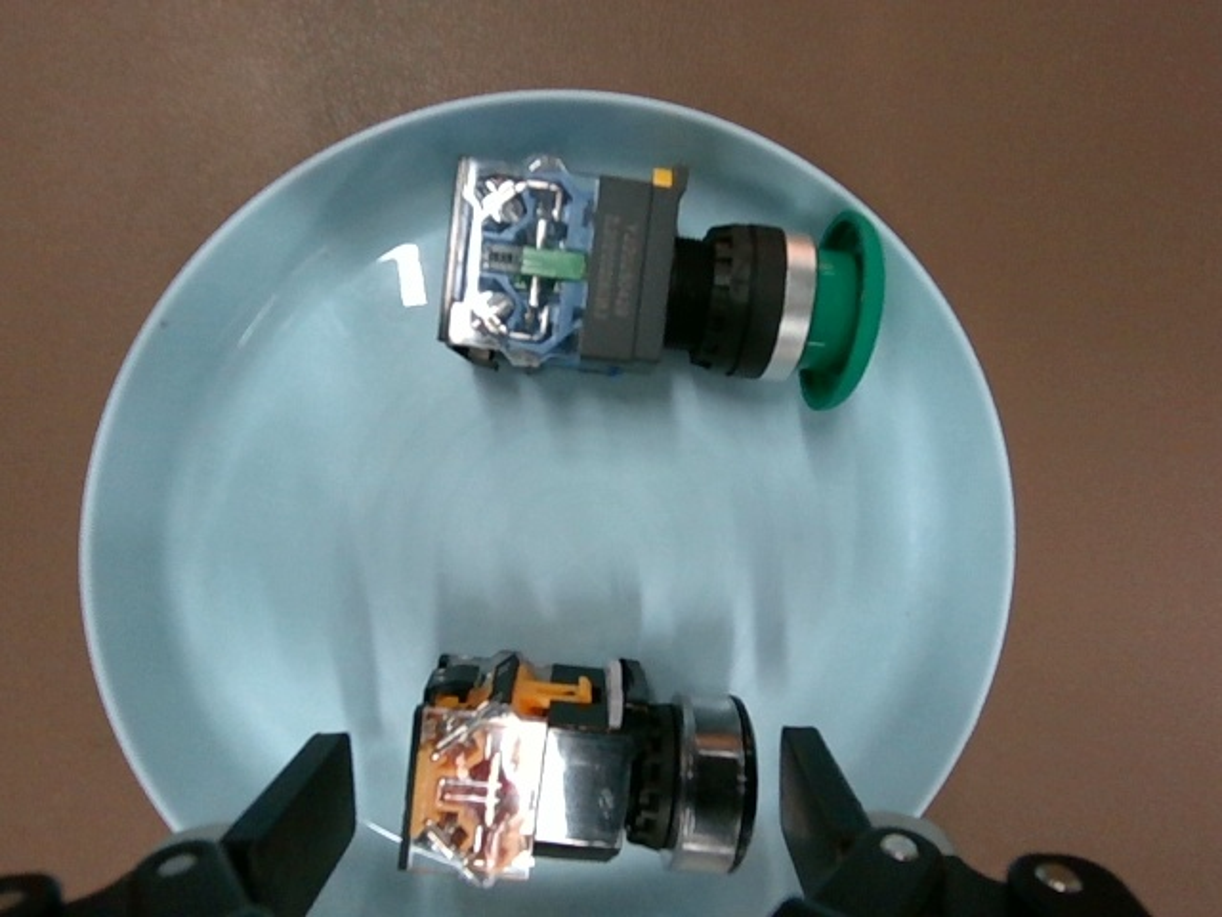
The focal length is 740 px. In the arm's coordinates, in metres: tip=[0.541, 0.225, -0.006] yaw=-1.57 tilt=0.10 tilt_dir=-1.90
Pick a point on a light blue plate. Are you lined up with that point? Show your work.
Light blue plate: at (329, 505)
Going straight down, the gripper lands at: (570, 746)
Offset right in the image: about -0.050 m
Offset up in the image: about 0.056 m
Image right, in the arm's axes = (cos(yaw), sin(yaw)) = (cos(-1.57), sin(-1.57)) = (0.001, -1.000)
Image up, in the arm's axes = (-sin(yaw), cos(yaw)) = (1.000, 0.001)
Move = offset right * image right + offset up * image up = -0.050 * (0.001, -1.000) + 0.056 * (1.000, 0.001) = (0.056, 0.050) m
New position = tip + move = (0.541, 0.225) + (0.056, 0.050) = (0.597, 0.275) m
Length of the move = sqrt(0.056^2 + 0.050^2) = 0.075 m
Lined up (within 0.02 m)? 0.075 >= 0.02, so no
